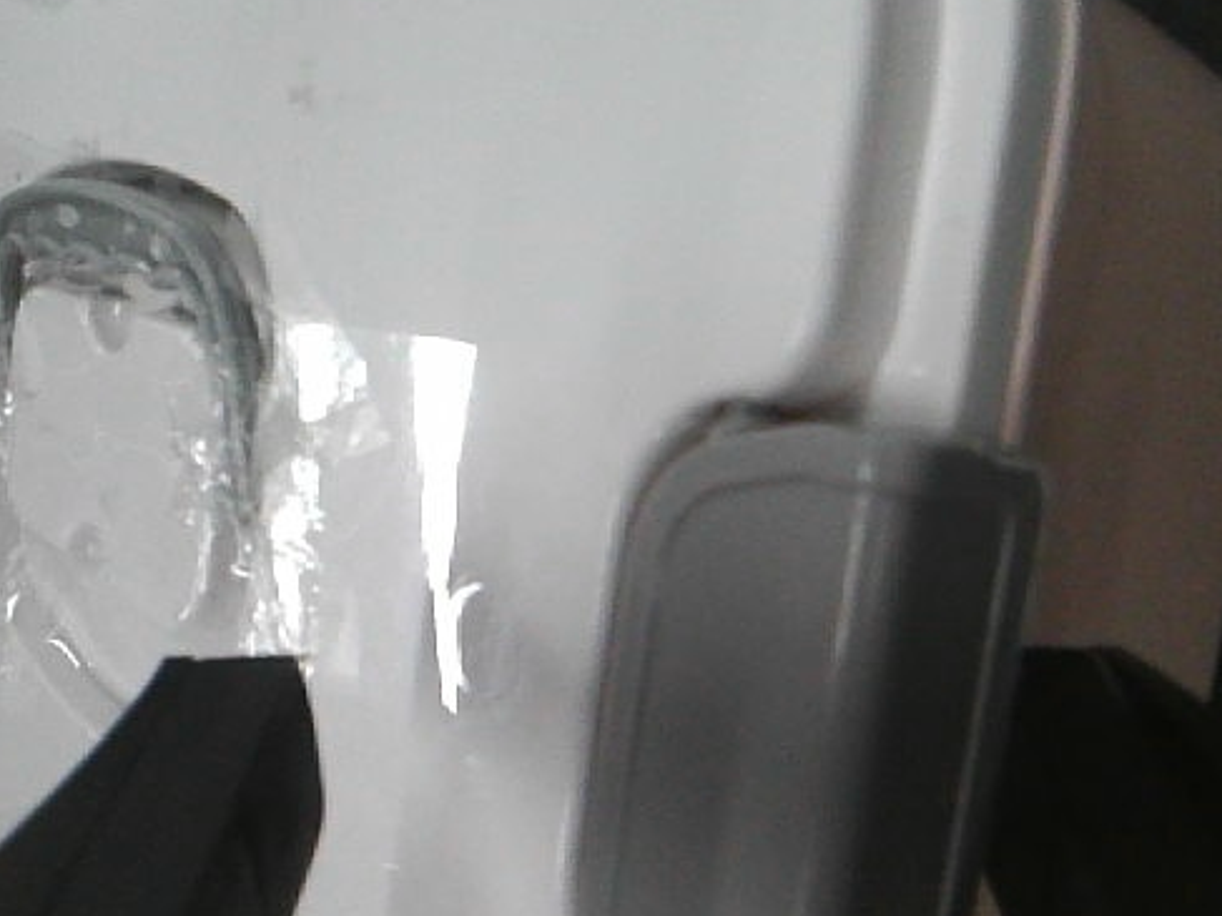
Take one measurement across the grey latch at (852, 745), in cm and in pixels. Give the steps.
Physical size ≈ 3.7 cm
Edge pixels: (595, 703), (991, 768)
Size in the image = √((991 - 595)² + (768 - 703)²) = 401 px
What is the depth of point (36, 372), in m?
0.240
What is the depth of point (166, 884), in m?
0.080
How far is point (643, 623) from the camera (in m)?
0.114
